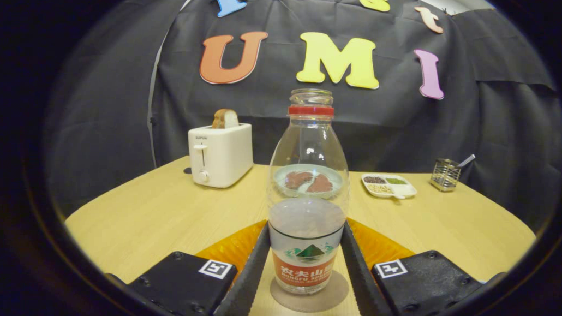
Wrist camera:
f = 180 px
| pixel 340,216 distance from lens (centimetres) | 10.7 |
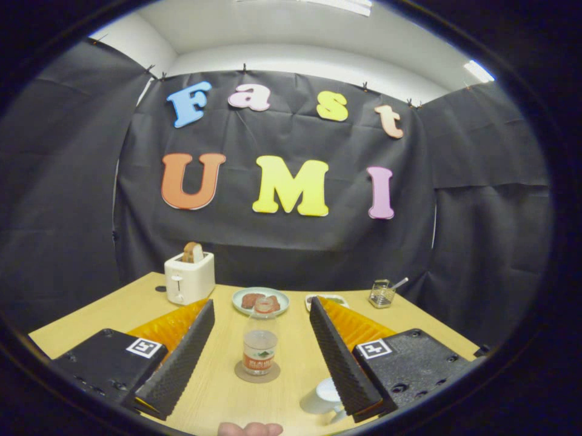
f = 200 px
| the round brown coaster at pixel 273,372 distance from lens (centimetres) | 28.8 |
